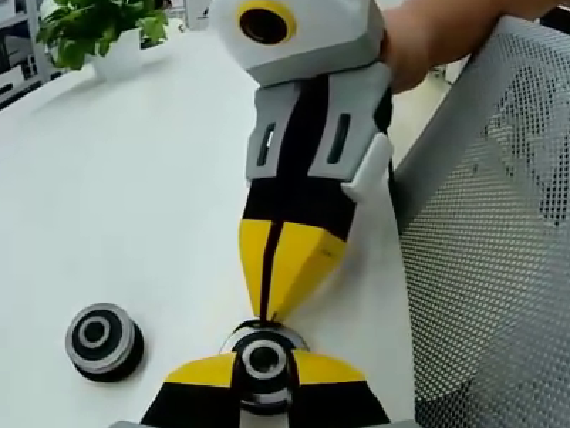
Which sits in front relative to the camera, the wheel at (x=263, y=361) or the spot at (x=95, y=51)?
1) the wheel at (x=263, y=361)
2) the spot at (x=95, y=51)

1

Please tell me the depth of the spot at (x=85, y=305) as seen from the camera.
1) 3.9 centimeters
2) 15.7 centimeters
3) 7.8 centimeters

2

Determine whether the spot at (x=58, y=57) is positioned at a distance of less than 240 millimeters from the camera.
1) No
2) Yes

1

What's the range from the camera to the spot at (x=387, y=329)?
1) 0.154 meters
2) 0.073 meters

1

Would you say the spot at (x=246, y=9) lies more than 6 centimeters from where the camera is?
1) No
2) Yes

2

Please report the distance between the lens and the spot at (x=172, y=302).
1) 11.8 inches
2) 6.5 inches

2

